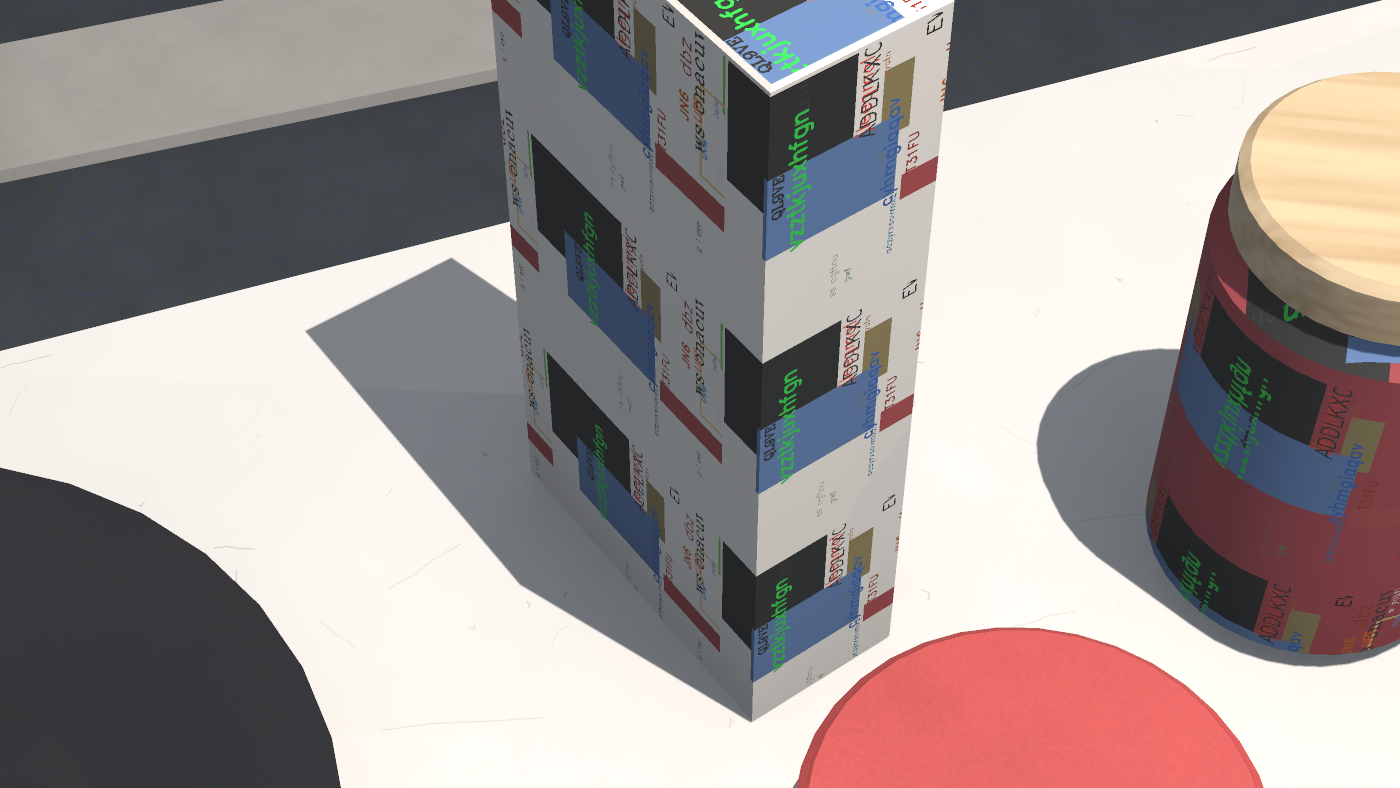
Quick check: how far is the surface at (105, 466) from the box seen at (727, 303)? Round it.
approx. 0.19 m
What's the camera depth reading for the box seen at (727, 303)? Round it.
approx. 0.41 m
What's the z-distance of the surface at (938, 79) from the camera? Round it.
approx. 0.39 m
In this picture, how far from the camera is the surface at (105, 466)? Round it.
approx. 0.54 m
